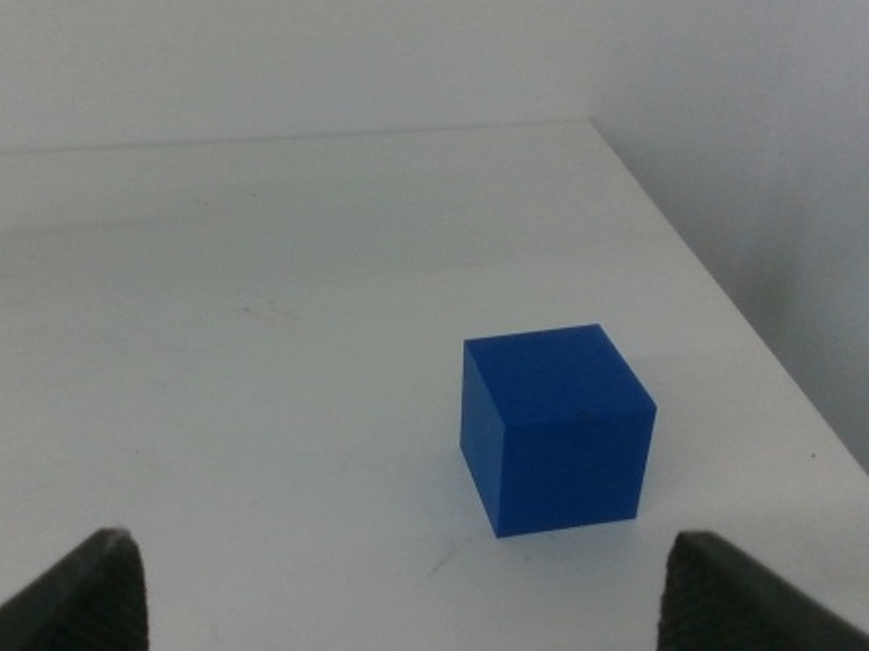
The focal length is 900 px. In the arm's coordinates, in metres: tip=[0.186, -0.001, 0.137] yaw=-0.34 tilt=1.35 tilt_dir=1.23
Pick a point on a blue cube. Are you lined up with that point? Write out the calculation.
Blue cube: at (554, 426)
Where the gripper would land if lowered vertically: below the image
Offset right in the image ≈ 0.054 m
Offset up in the image ≈ 0.144 m
Image right, in the arm's axes = (cos(yaw), sin(yaw)) = (cos(-0.34), sin(-0.34)) = (0.943, -0.333)
Image up, in the arm's axes = (-sin(yaw), cos(yaw)) = (0.333, 0.943)
Move = offset right · image right + offset up · image up = 0.054 · (0.943, -0.333) + 0.144 · (0.333, 0.943) = (0.099, 0.118) m
Goal = tip + move = (0.186, -0.001) + (0.099, 0.118) = (0.285, 0.117) m
Distance to move = √(0.099² + 0.118²) = 0.154 m
Lined up (within 0.02 m)? 0.154 ≥ 0.02, so no
